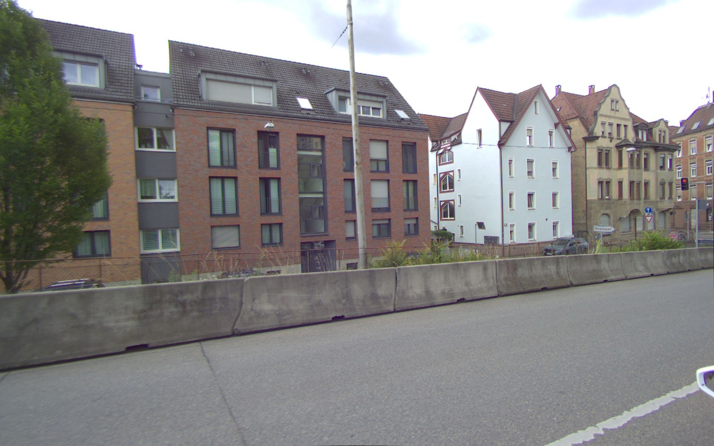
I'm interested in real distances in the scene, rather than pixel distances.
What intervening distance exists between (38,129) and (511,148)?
32.9 meters

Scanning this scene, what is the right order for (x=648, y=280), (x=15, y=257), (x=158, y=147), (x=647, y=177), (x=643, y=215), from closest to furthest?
1. (x=15, y=257)
2. (x=648, y=280)
3. (x=158, y=147)
4. (x=643, y=215)
5. (x=647, y=177)

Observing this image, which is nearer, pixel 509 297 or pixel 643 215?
pixel 509 297

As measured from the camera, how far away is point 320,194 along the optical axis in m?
25.7

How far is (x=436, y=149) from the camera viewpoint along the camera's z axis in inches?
1540

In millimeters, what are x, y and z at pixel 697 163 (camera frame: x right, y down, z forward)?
(53909, -9576, 58418)

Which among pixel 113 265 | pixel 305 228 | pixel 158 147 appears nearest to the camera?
pixel 113 265

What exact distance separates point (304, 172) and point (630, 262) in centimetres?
2090

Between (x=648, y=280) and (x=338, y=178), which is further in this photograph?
(x=338, y=178)

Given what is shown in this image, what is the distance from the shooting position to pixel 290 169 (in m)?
23.4

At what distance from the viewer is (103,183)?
9191mm

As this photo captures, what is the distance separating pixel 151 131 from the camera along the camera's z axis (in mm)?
20639

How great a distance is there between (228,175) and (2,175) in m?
15.4

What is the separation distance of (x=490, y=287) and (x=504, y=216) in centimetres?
2604

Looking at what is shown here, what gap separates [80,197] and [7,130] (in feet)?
7.10

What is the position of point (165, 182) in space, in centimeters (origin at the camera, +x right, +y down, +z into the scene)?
(-1123, -239, 2118)

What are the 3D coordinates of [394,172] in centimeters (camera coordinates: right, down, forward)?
(255, -377, 2711)

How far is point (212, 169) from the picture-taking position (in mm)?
21221

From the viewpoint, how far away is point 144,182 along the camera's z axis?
20.6 meters

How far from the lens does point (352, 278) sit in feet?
22.3

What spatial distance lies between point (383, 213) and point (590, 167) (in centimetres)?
2600

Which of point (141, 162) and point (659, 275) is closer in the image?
point (659, 275)

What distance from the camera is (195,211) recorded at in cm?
2086
